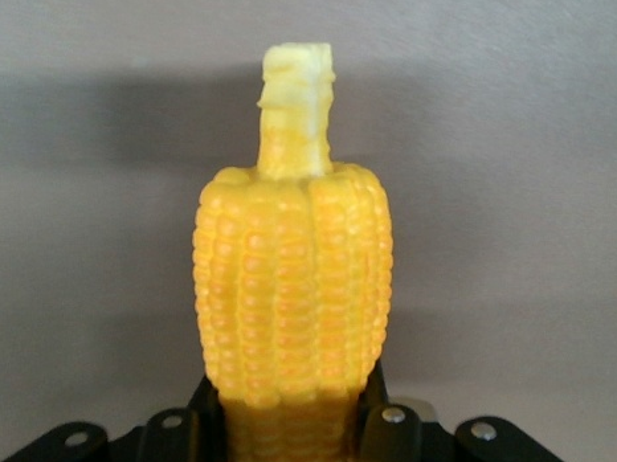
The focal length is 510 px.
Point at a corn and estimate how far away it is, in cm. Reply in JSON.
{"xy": [291, 236], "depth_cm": 11.4}
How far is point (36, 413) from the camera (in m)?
0.194
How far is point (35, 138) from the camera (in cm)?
17.1
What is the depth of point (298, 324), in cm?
11.7
